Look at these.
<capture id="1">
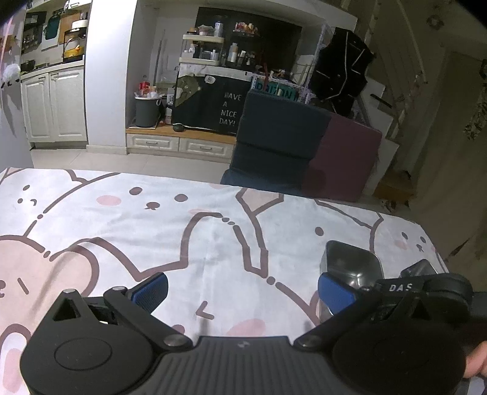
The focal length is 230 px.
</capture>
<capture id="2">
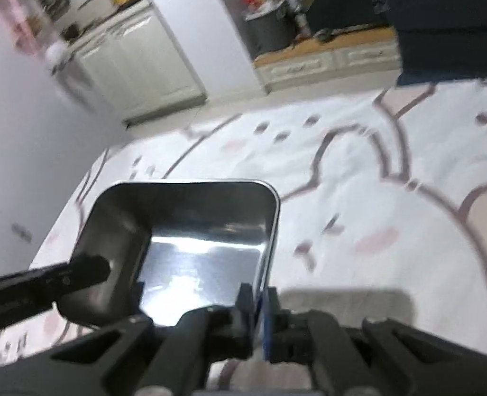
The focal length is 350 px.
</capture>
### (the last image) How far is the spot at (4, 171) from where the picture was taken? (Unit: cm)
Approx. 85.9 centimeters

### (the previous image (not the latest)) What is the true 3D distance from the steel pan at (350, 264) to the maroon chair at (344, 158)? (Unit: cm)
Approx. 169.1 centimeters

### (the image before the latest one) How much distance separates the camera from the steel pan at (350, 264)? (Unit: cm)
Approx. 33.6 centimeters

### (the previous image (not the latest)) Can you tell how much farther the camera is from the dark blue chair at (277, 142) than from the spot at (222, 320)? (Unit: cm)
Approx. 75.5 centimeters

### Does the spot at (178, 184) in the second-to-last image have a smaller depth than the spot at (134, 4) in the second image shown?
Yes

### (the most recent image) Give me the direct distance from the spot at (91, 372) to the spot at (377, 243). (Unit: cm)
Approx. 33.1 centimeters

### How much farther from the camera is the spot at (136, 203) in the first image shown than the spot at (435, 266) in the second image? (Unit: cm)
6.5 centimeters

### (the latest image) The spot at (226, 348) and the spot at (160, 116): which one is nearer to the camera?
The spot at (226, 348)

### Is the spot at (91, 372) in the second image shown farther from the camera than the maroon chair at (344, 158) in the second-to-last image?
No

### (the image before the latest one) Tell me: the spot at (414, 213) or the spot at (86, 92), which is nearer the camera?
The spot at (86, 92)

